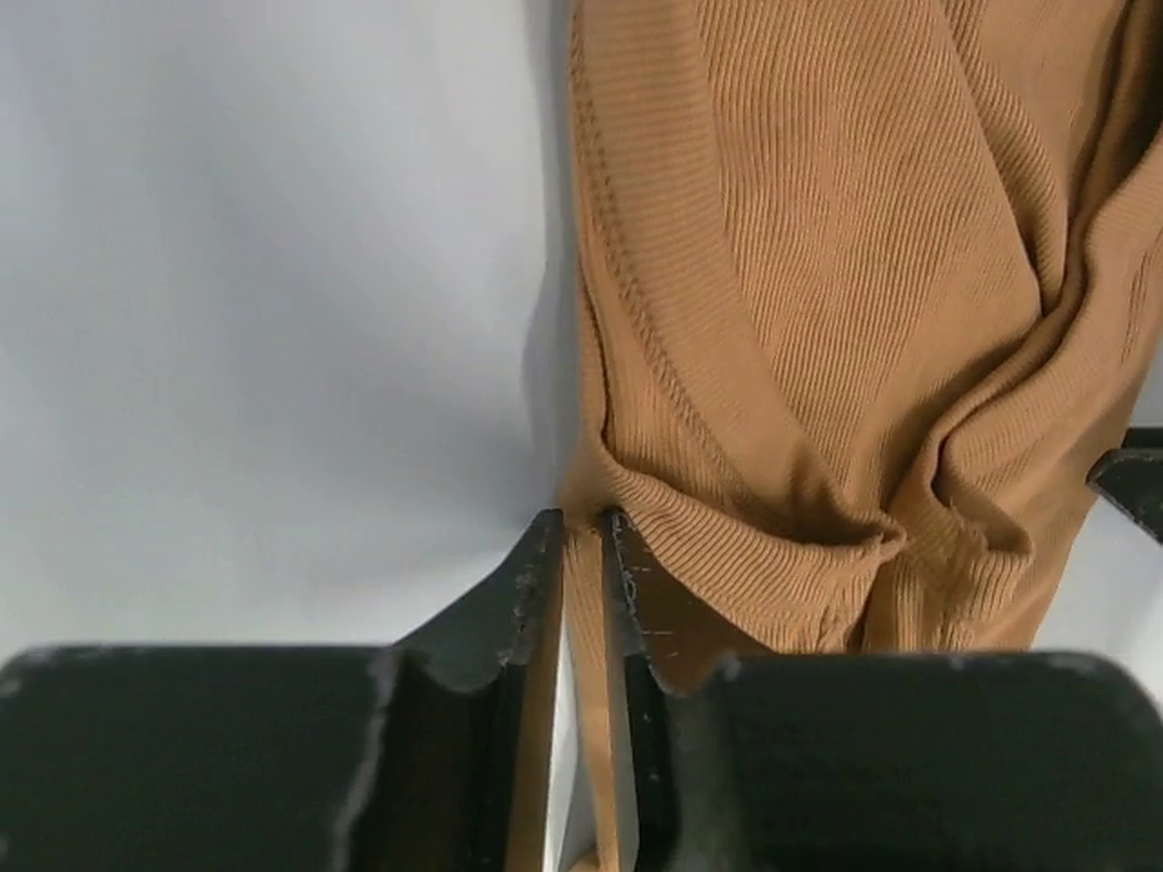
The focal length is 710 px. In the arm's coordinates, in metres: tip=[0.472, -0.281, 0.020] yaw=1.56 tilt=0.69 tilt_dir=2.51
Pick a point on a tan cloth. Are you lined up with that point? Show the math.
Tan cloth: pixel (869, 218)
Going straight down, the gripper lands at: (576, 520)
Error right in the image ≈ 0.068 m
Error up in the image ≈ 0.060 m
Image right, in the arm's axes = (cos(yaw), sin(yaw)) = (cos(1.56), sin(1.56)) = (0.011, 1.000)
Image up, in the arm's axes = (-sin(yaw), cos(yaw)) = (-1.000, 0.011)
Move = error right × image right + error up × image up = 0.068 × (0.011, 1.000) + 0.060 × (-1.000, 0.011) = (-0.059, 0.069) m
Goal = tip + move = (0.472, -0.281) + (-0.059, 0.069) = (0.413, -0.212) m
Length of the move = √((-0.059)² + 0.069²) = 0.091 m
Lined up (within 0.02 m)? 0.091 ≥ 0.02, so no
